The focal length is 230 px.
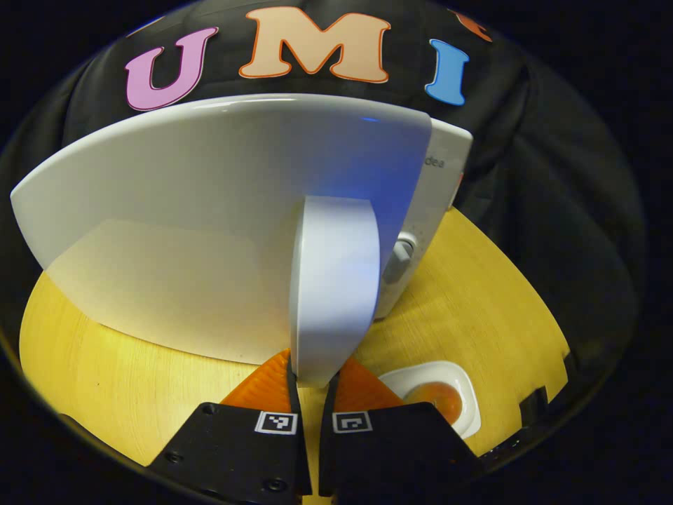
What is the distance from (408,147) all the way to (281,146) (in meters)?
0.041

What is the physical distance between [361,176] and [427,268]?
0.316 meters

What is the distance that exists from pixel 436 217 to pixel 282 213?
4.37 inches

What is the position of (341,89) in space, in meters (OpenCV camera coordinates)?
(0.024, -0.433, 0.392)

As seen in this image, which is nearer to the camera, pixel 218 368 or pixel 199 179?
pixel 199 179

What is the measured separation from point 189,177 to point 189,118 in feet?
0.083

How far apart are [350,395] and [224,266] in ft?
0.295

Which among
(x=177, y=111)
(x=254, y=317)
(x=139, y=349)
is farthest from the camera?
(x=139, y=349)

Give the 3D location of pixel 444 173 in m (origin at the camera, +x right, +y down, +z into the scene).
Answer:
(0.067, -0.055, 0.119)

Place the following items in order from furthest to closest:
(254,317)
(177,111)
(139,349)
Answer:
1. (139,349)
2. (254,317)
3. (177,111)

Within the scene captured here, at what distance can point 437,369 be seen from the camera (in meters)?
0.204

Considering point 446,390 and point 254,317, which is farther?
point 446,390

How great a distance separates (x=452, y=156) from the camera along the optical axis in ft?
0.364

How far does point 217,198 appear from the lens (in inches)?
2.83

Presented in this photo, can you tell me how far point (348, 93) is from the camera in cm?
40.2

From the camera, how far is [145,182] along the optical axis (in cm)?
6.1

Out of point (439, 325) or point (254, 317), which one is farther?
point (439, 325)

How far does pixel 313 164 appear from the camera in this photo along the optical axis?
6.6cm

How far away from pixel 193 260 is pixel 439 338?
27.8cm

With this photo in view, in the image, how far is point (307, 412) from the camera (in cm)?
14.7

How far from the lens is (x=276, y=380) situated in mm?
90

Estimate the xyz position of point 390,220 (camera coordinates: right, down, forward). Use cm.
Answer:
(2.1, -1.4, 8.4)

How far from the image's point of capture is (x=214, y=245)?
8.9 cm
